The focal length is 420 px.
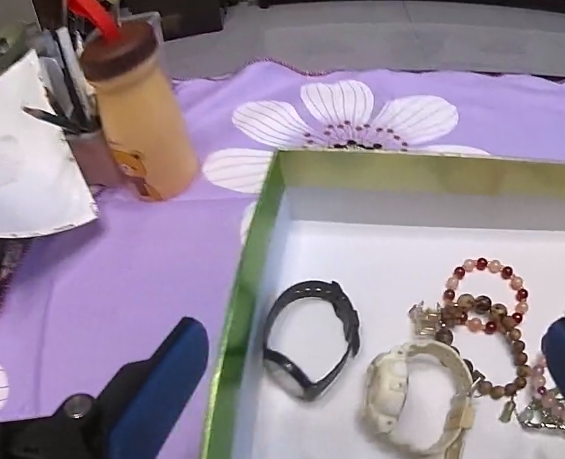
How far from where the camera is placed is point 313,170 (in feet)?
0.870

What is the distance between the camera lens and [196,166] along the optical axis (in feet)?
1.185

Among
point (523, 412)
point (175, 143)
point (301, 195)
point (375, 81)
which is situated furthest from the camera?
point (375, 81)

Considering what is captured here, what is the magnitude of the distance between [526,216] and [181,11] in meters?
1.604

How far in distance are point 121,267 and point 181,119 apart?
0.129m

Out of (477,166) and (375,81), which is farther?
(375,81)

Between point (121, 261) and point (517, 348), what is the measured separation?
0.955 feet

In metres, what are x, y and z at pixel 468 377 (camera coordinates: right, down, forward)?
(0.098, 0.084, 0.201)

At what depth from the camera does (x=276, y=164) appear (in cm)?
25.5

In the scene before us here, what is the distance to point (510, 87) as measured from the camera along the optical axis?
0.392 meters

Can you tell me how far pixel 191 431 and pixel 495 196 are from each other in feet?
0.817

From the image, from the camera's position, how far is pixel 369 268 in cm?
27.8

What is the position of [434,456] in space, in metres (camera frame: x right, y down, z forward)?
(0.077, 0.129, 0.195)

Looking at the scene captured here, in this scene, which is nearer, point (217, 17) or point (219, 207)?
point (219, 207)

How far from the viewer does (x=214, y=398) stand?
16.9cm

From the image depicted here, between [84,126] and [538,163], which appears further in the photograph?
[84,126]

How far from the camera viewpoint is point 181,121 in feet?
1.088

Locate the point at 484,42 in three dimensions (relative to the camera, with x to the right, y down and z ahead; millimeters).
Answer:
(725, -699, 1291)

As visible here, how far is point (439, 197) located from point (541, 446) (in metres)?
0.177

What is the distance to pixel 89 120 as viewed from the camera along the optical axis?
317 mm

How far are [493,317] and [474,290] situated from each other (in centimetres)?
2.5

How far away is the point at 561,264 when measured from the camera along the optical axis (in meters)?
0.249

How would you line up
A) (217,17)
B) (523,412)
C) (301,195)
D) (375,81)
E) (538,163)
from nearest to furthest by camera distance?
(523,412) → (538,163) → (301,195) → (375,81) → (217,17)
